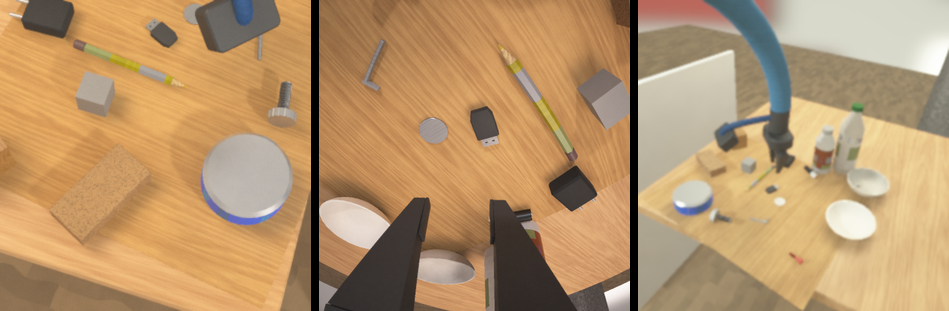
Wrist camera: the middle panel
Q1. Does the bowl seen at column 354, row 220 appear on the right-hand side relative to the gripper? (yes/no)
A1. no

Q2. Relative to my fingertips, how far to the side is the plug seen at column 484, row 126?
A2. right: 1.4 centimeters

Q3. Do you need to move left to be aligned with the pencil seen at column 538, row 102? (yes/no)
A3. no

